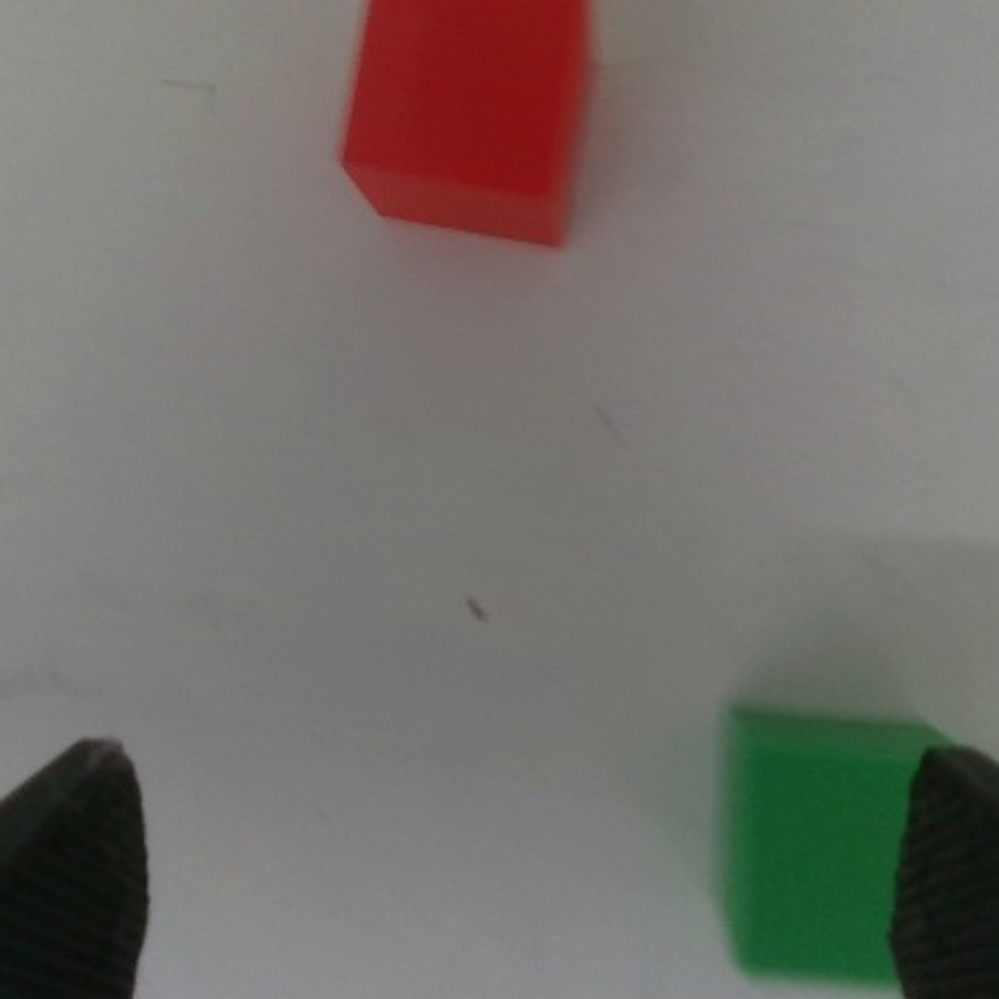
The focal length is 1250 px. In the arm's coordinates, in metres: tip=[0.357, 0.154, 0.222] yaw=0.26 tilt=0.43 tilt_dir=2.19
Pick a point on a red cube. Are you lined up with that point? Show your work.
Red cube: pixel (462, 142)
Where the gripper would land: (607, 661)
Error right in the image ~ -0.029 m
Error up in the image ~ 0.114 m
Image right, in the arm's axes = (cos(yaw), sin(yaw)) = (cos(0.26), sin(0.26)) = (0.966, 0.257)
Image up, in the arm's axes = (-sin(yaw), cos(yaw)) = (-0.257, 0.966)
Move = error right * image right + error up * image up = -0.029 * (0.966, 0.257) + 0.114 * (-0.257, 0.966) = (-0.057, 0.103) m
New position = tip + move = (0.357, 0.154) + (-0.057, 0.103) = (0.300, 0.257) m
Distance to move = sqrt((-0.057)**2 + 0.103**2) = 0.118 m
Lined up (within 0.02 m)? 0.118 >= 0.02, so no
